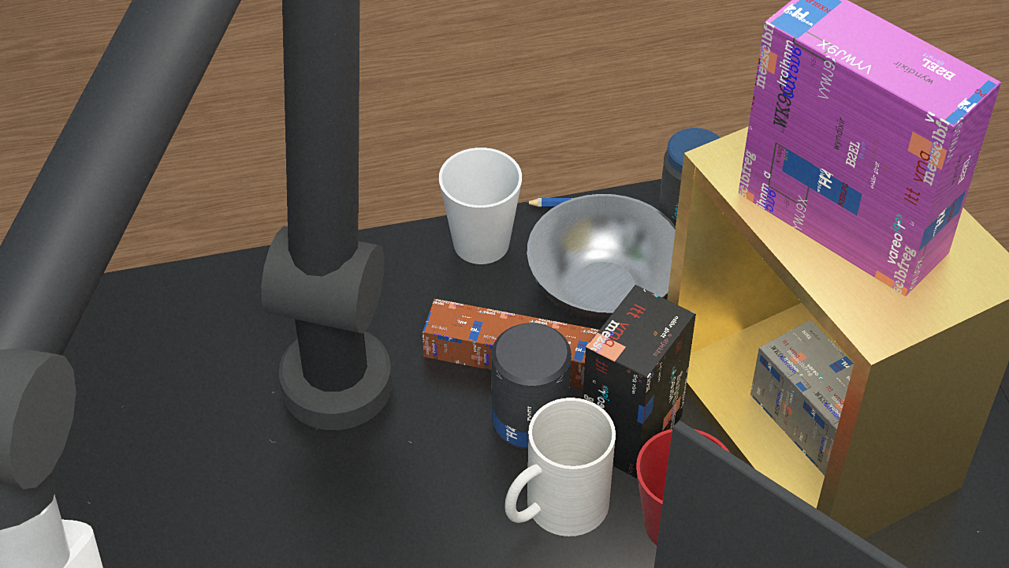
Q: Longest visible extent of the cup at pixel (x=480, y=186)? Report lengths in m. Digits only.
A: 0.12
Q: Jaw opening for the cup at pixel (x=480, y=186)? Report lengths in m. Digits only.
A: 0.07
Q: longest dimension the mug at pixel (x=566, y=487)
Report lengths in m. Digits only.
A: 0.13
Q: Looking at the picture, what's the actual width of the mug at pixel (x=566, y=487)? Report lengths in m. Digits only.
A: 0.08
